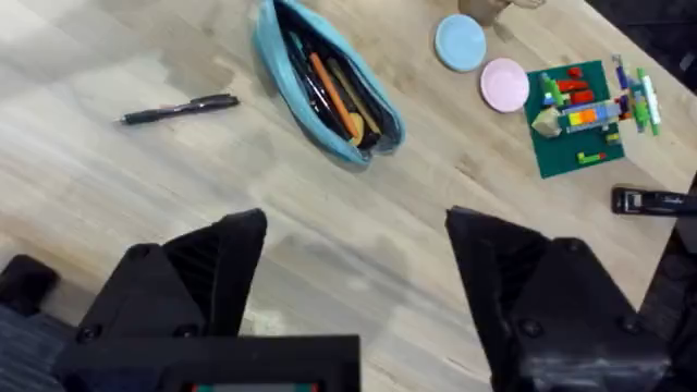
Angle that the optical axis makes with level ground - 76°
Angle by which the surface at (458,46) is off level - 3°
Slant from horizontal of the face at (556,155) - 2°
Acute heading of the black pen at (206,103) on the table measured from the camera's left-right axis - 15°
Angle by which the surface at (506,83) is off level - 4°
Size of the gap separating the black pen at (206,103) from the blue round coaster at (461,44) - 28 cm
